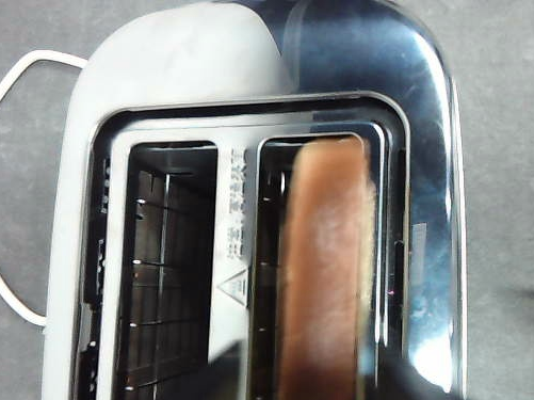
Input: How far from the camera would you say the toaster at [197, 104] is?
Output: 17.9 cm.
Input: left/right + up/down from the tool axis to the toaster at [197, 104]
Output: Left by 4.2 cm and up by 6.1 cm.
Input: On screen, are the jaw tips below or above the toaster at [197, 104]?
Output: Below.
